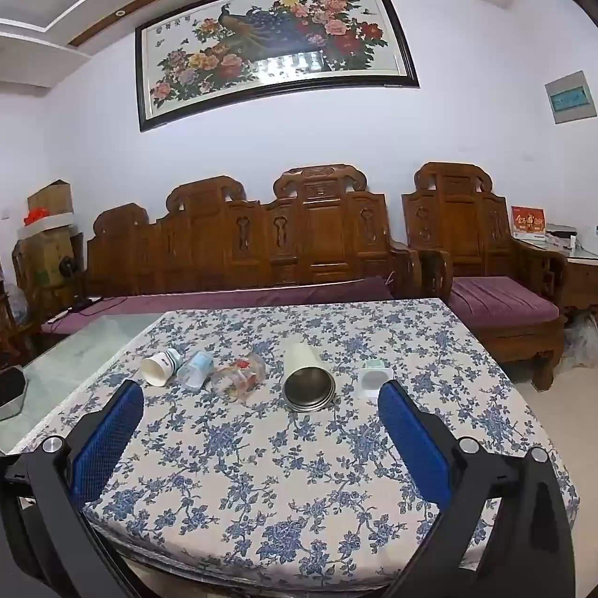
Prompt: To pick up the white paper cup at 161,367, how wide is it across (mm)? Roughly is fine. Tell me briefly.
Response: Maybe 64 mm.

